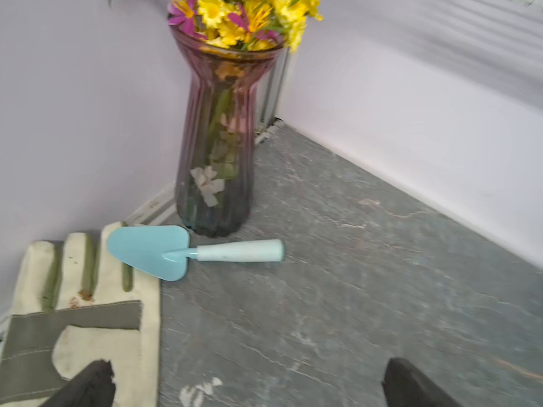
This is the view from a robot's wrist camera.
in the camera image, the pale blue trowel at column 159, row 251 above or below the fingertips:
above
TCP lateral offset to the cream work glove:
6.2 inches to the left
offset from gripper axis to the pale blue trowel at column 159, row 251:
3.8 inches to the left, 3.6 inches down
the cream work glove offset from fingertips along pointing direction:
5.6 inches
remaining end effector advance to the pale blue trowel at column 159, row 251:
8.4 inches
